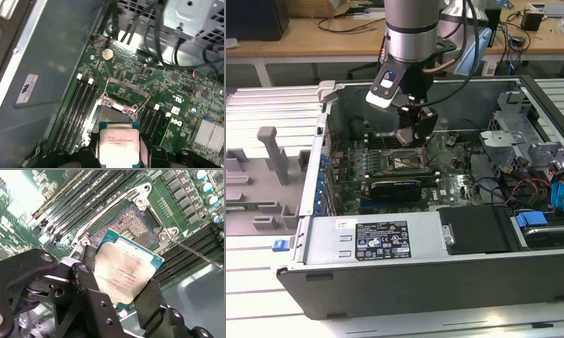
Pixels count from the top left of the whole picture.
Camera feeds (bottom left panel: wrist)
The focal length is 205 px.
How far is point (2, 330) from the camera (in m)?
0.06
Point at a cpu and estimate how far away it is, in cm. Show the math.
Position in the image: (126, 271)
Edge pixels: (95, 256), (145, 284)
Span in the image = √((145 - 95)² + (284 - 256)²) = 57 px
Real span ≈ 4.3 cm
Depth = focal length × real span / span in the image = 205 × 4.3 / 57 = 15.5 cm
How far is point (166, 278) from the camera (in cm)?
25.3
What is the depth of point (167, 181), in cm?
19.2
